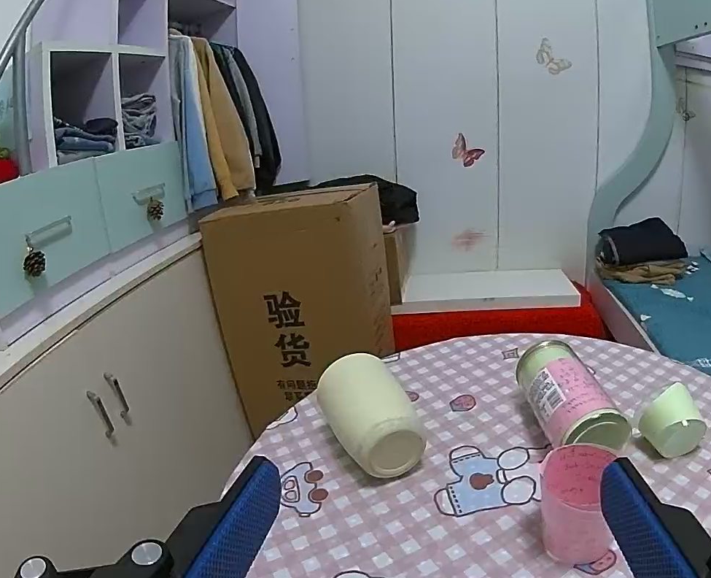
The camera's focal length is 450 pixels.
Operator: What is the distance between the camera and the pink-labelled can @ (568, 392) in centimetres?
Robot: 33.7 centimeters
Operator: Work out which of the cream cup @ (371, 414) and the point at (199, 109) is closer to the camera.
Robot: the cream cup @ (371, 414)
Operator: In terms of depth, which comes first from the camera: the pink cup @ (575, 507) or the small green cup @ (671, 419)?
Robot: the pink cup
Operator: If you measured straight from the small green cup @ (671, 419) to the pink-labelled can @ (568, 392) with a ruler, what would you get in centimetres?
Robot: 9.9 centimeters
Operator: Distance of the point at (302, 442) from the lens in centimetres?
Robot: 43.6 centimeters
Operator: For the point at (623, 142) and the point at (527, 447), how much farther from the camera is the first in centimetres?
Robot: 111.1 centimeters
Operator: Checking: how far is the point at (403, 79) from my camera right now in centimetres?
Robot: 159.5 centimeters
Operator: How far is the point at (697, 79) from where the picture was taken in centimetres?
Robot: 129.4 centimeters
